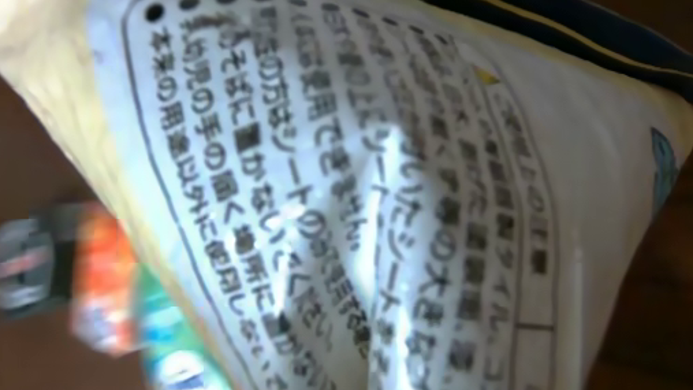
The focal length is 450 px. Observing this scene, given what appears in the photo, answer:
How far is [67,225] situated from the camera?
285 millimetres

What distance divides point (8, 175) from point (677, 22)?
43.7 centimetres

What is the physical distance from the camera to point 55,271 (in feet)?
0.913

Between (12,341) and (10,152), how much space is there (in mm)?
146

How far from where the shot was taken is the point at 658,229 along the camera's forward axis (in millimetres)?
136

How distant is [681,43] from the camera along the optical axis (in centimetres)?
13.5

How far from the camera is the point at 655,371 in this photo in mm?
135

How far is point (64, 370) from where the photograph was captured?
0.310 meters

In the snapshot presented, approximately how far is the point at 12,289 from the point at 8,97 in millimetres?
165

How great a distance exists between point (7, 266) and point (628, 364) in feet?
1.163

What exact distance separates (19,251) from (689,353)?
14.09 inches

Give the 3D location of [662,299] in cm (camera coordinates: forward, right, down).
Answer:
(13.5, 10.2, 3.3)

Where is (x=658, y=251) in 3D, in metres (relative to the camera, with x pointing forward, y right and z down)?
(0.136, 0.101, 0.018)

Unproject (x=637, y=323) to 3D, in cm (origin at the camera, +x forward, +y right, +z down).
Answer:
(13.8, 9.5, 4.2)

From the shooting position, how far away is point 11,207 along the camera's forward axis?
35.9 centimetres

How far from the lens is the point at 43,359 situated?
12.79 inches

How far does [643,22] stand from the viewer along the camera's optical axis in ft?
0.464
